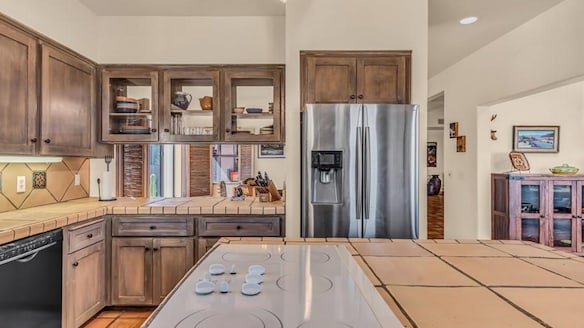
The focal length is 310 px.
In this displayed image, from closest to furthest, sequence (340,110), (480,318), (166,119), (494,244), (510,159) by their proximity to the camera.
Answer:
(480,318), (494,244), (340,110), (166,119), (510,159)

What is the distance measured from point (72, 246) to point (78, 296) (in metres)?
0.38

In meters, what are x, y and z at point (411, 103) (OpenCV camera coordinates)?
(0.97, -0.49, 2.55)

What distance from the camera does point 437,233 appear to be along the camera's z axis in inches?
224

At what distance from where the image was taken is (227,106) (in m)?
2.77

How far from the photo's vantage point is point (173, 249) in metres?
2.48

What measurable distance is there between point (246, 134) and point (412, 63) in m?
1.52

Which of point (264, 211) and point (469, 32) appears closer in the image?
point (264, 211)

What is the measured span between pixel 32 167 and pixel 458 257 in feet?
9.46

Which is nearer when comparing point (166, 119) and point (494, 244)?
point (494, 244)

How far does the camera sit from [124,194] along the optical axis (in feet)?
10.3

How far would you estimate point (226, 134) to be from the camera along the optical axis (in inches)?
109

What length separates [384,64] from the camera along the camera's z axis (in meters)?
2.54

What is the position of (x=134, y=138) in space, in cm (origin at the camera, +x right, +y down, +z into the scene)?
(-141, -23, 279)

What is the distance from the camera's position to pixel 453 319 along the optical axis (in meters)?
0.68

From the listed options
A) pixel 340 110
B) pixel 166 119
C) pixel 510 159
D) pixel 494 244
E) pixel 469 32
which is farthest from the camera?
pixel 510 159

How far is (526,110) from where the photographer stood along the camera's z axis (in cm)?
417

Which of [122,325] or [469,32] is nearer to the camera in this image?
[122,325]

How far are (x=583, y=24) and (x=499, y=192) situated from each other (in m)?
2.07

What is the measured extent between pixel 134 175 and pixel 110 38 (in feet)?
4.30

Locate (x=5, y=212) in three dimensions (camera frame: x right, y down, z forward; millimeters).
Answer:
(-1965, 333, 2121)

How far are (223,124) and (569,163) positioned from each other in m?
4.52

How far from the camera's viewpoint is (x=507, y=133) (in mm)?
4158
